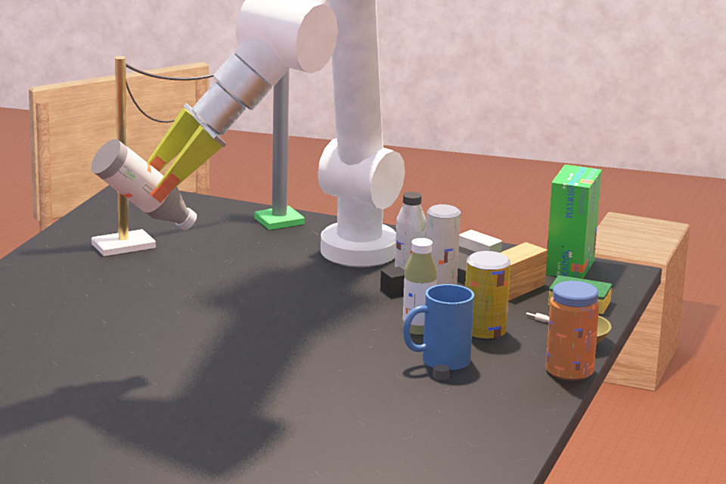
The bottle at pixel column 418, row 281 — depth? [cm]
Approx. 289 cm.

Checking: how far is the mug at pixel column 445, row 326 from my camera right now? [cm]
Approx. 278 cm.

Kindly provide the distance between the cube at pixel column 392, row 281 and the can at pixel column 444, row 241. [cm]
Approx. 10 cm.

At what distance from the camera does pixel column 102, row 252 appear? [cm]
Approx. 317 cm.

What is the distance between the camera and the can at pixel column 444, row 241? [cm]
Approx. 303 cm.

